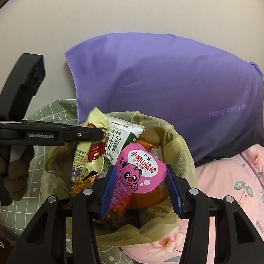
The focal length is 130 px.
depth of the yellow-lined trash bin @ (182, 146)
146 millimetres
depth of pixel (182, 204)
65 millimetres
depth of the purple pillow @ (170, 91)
326 millimetres
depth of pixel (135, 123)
221 millimetres
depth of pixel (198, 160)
424 millimetres
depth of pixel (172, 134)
166 millimetres
